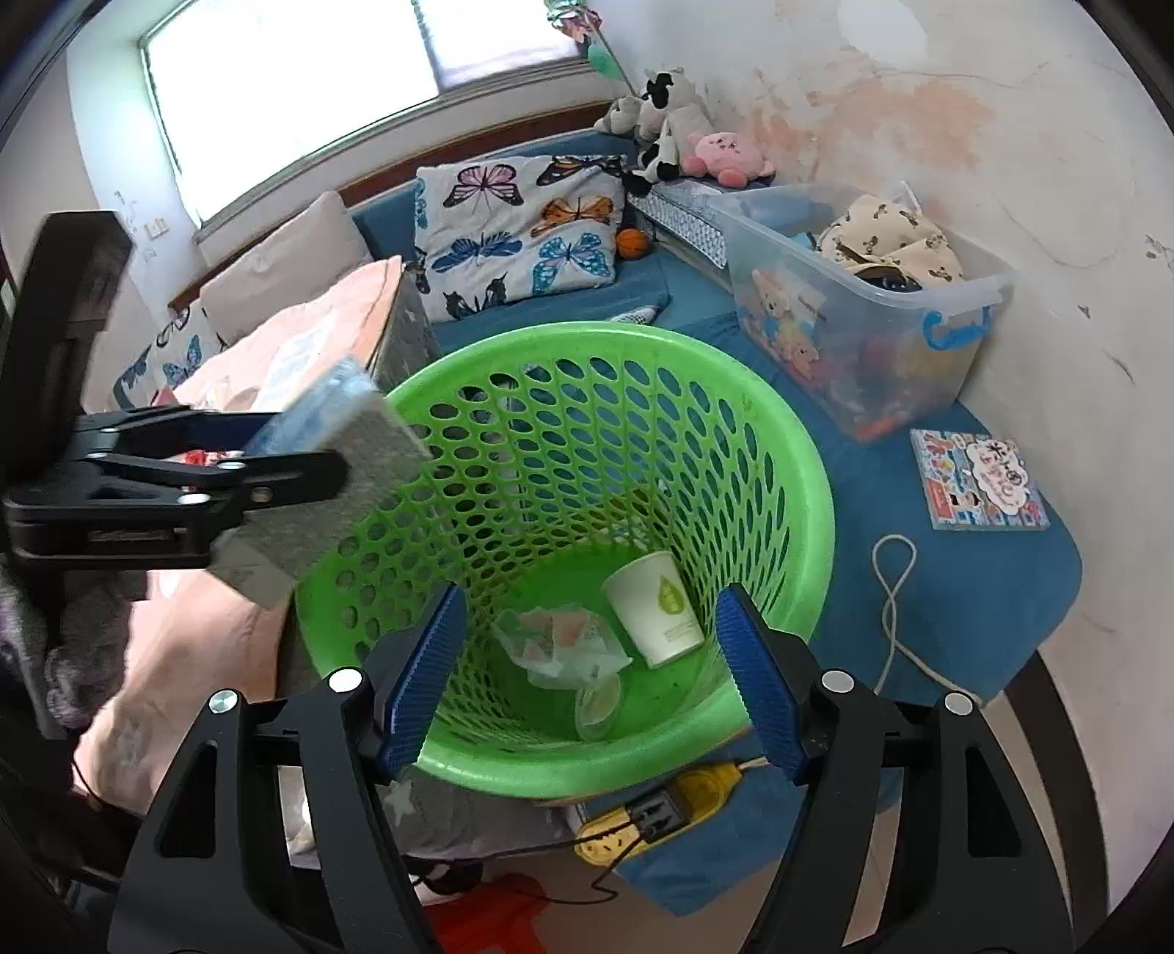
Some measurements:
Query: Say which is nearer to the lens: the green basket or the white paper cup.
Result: green basket
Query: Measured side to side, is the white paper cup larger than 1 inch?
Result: Yes
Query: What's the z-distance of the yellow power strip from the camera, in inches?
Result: 10.7
